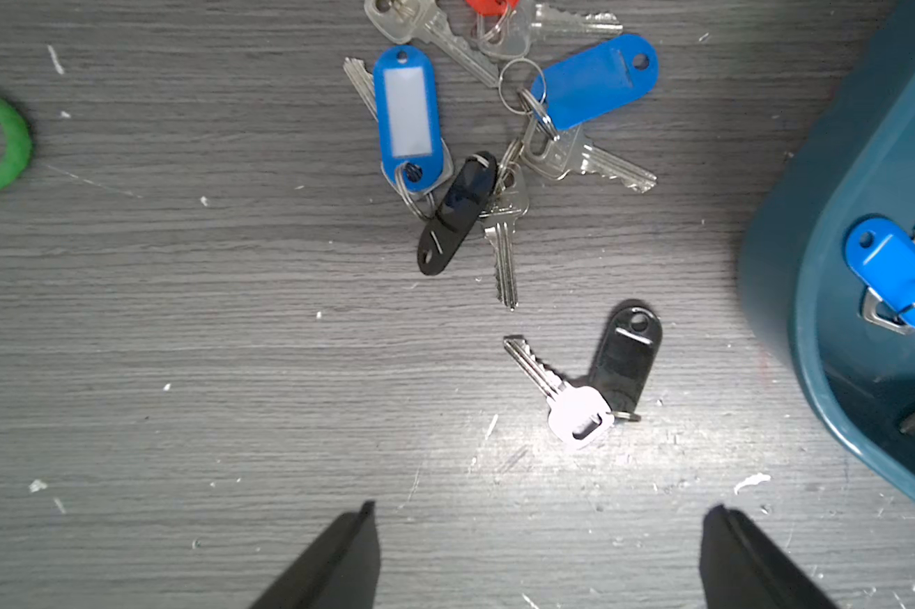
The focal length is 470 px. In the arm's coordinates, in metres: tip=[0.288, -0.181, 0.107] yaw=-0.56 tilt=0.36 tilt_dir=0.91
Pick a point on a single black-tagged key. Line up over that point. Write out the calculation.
Single black-tagged key: at (603, 372)
Where the gripper would land: (519, 382)
Error right in the image ~ 0.034 m
Error up in the image ~ 0.005 m
Image right, in the arm's axes = (cos(yaw), sin(yaw)) = (cos(-0.56), sin(-0.56)) = (0.847, -0.531)
Image up, in the arm's axes = (-sin(yaw), cos(yaw)) = (0.531, 0.847)
Move = error right * image right + error up * image up = 0.034 * (0.847, -0.531) + 0.005 * (0.531, 0.847) = (0.031, -0.014) m
Goal = tip + move = (0.288, -0.181) + (0.031, -0.014) = (0.319, -0.195) m
Distance to move = sqrt(0.031**2 + (-0.014)**2) = 0.034 m
Lined up to begin with (within 0.02 m)? 0.034 >= 0.02, so no
